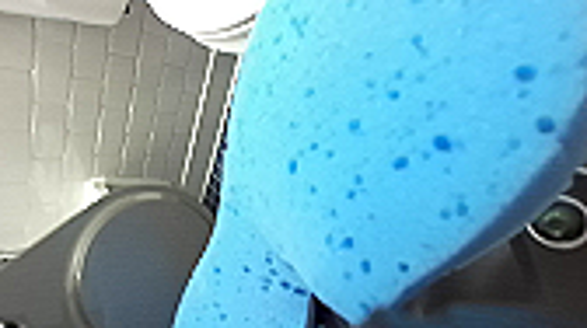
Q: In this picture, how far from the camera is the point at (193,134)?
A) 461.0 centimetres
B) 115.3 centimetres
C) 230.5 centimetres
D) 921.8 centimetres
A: B) 115.3 centimetres
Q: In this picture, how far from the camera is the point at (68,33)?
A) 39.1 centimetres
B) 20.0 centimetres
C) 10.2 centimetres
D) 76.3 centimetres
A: D) 76.3 centimetres
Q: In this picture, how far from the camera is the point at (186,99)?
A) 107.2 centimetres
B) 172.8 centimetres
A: A) 107.2 centimetres
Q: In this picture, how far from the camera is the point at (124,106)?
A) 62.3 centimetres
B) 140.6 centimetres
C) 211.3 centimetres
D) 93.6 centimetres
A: D) 93.6 centimetres
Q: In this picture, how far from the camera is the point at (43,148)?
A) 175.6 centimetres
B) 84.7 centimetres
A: B) 84.7 centimetres
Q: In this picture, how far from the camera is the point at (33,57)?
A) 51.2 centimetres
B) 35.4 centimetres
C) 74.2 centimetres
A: C) 74.2 centimetres
